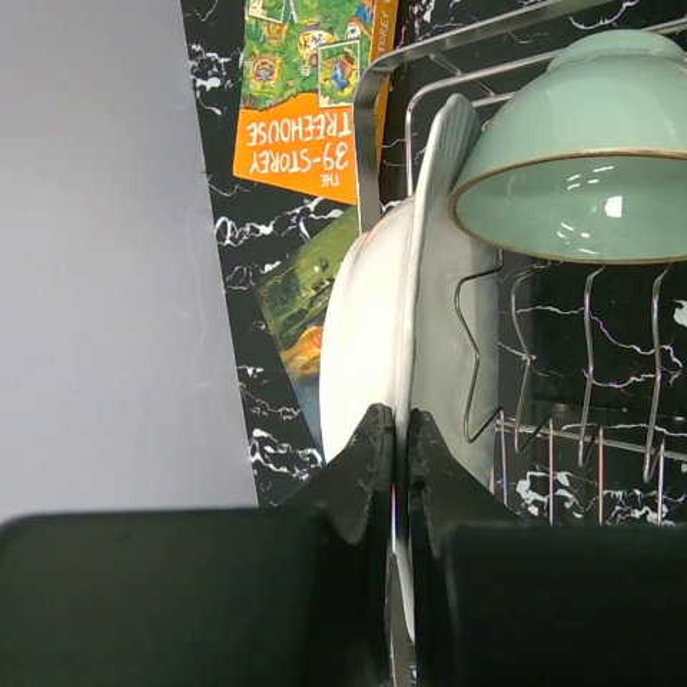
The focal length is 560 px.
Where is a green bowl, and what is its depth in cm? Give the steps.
Pixel: (557, 178)
Edge pixels: (620, 30), (620, 262)
Apparent size = 262 - 30 = 232 px
Real size: about 9.7 cm
Depth = focal length * real size / apparent size = 560 * 9.7 / 232 = 23.4 cm
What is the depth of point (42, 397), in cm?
42.1
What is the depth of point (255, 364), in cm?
53.1
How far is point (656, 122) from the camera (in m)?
0.161
